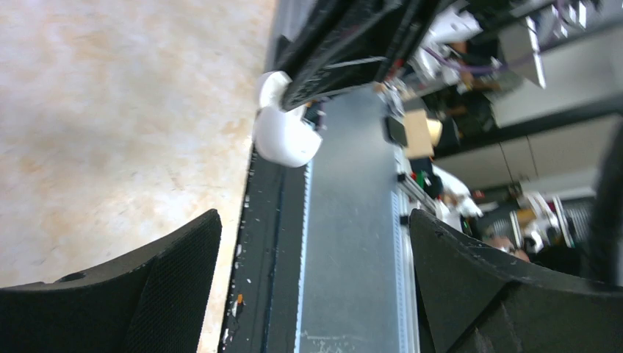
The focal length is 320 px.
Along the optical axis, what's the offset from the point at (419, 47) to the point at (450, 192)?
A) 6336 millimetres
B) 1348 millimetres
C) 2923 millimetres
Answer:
C) 2923 millimetres
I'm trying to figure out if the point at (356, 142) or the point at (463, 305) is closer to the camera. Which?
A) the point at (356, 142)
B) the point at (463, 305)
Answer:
B) the point at (463, 305)
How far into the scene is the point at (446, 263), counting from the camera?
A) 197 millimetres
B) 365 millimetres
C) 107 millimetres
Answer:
C) 107 millimetres
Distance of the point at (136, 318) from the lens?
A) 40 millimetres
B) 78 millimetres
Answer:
B) 78 millimetres
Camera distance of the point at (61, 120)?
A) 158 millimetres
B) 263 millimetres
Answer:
B) 263 millimetres
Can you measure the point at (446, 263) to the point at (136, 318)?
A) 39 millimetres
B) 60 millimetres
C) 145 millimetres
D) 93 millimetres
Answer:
D) 93 millimetres
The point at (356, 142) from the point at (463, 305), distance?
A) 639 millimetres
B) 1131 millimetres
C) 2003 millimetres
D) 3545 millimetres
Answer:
A) 639 millimetres
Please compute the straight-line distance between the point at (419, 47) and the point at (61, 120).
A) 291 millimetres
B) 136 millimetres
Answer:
A) 291 millimetres
